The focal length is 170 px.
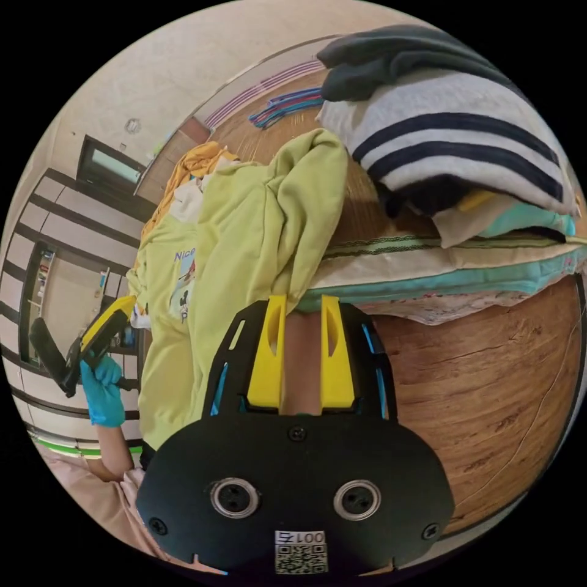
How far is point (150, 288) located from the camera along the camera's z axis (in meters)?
0.372

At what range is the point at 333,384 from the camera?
6.4cm

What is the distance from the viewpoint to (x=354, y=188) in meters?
0.214

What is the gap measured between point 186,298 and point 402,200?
375mm

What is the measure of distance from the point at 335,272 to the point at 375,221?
8.6cm

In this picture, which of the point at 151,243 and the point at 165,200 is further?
the point at 165,200

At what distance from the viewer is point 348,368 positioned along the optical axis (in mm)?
70

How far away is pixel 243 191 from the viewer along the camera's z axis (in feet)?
0.846

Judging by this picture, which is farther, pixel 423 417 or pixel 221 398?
pixel 423 417

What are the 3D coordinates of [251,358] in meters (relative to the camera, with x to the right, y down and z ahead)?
(-0.020, 0.027, 0.074)

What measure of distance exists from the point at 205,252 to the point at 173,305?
165 mm

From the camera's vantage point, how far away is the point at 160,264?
39.9 cm

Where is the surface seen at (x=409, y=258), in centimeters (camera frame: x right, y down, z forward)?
(12.8, -4.5, 16.5)

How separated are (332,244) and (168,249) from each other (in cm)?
47.9

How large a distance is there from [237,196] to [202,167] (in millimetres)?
514

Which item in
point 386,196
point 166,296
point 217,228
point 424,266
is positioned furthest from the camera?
point 166,296

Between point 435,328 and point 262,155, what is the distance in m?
0.895

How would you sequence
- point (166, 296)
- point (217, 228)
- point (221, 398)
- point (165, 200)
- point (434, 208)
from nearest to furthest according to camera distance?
point (221, 398), point (434, 208), point (217, 228), point (166, 296), point (165, 200)

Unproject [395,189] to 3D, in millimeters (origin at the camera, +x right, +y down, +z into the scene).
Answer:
(68, -75, 92)

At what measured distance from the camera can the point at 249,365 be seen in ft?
0.233

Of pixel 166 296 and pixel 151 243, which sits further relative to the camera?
pixel 151 243

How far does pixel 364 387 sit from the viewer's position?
62 mm

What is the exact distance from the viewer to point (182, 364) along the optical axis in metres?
0.282
